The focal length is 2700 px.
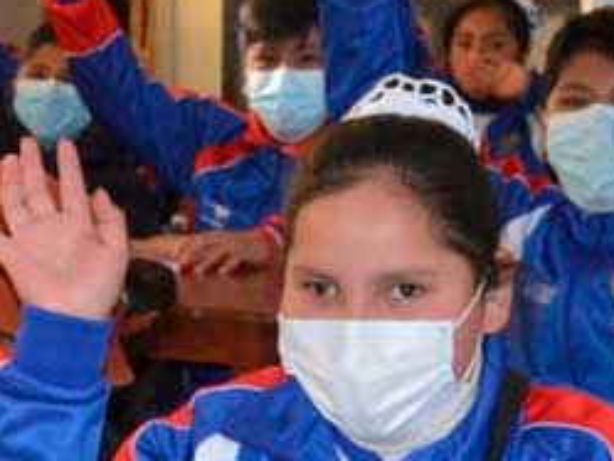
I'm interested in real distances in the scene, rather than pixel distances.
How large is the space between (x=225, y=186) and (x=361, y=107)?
3.13 metres

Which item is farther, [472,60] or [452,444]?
[472,60]

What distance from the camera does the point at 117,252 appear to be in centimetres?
229

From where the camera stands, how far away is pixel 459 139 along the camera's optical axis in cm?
256

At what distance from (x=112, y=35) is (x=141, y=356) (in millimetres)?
1309

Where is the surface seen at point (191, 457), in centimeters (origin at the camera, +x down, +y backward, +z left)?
(21, -248, 11)

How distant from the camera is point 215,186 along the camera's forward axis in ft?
20.5

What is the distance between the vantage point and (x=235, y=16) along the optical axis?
9704 millimetres

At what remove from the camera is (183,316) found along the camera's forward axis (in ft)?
16.5

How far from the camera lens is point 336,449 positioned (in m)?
2.44

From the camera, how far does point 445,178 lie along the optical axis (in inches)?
97.2

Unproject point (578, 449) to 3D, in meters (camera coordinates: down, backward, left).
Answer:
(0.19, -2.33, -0.24)

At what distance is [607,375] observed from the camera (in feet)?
14.2

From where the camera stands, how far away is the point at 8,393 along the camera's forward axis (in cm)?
229

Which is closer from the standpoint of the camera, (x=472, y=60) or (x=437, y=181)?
(x=437, y=181)

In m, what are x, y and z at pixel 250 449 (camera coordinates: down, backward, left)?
(0.20, -2.47, 0.05)

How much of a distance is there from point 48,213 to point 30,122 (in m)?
4.56

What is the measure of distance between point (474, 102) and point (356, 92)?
1.51 m

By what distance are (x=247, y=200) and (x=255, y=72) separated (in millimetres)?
344

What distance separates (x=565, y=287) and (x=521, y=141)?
196 cm
